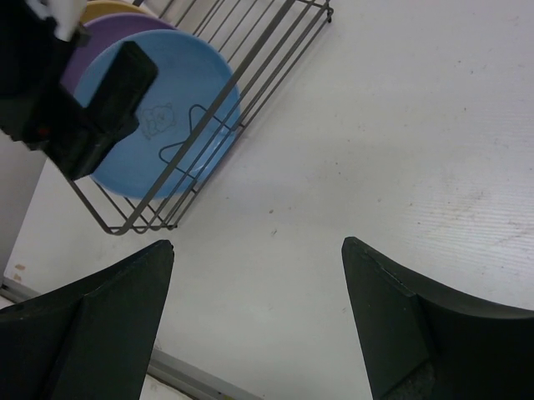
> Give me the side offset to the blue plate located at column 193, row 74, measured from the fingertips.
7.8 centimetres left
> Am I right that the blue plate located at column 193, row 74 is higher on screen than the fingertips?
yes
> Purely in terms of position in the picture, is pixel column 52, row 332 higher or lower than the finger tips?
lower
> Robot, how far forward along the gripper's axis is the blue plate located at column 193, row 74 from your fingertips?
approx. 26.8 centimetres
